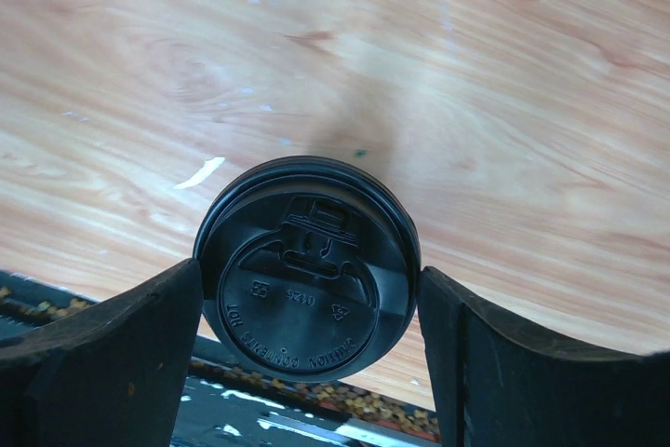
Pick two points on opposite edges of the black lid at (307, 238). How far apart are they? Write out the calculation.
Actual span ≈ 8.4 cm
Endpoints: (307, 156), (307, 381)
Span in the image = 381 − 156 = 225 px
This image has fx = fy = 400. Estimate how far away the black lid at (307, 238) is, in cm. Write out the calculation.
Distance from the camera = focal length × actual span / span in the image = 400 × 8.4 / 225 = 14.9 cm
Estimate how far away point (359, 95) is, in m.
0.221
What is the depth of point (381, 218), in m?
0.135
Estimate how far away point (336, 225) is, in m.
0.135
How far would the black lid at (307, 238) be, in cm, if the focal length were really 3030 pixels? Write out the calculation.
Distance from the camera = focal length × actual span / span in the image = 3030 × 8.4 / 225 = 113.1 cm
